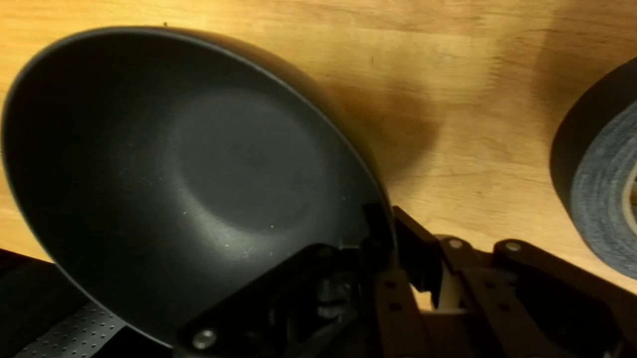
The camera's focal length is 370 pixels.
the camera and point (x=538, y=148) more than 50 cm apart?
a. No b. Yes
a. No
Compute the depth of point (x=389, y=28) in camera coordinates.
a. 46.1 cm b. 94.5 cm c. 22.5 cm
c. 22.5 cm
Depth estimate for point (x=191, y=175), please.
a. 35.8 cm b. 65.1 cm c. 118.3 cm d. 19.7 cm
d. 19.7 cm
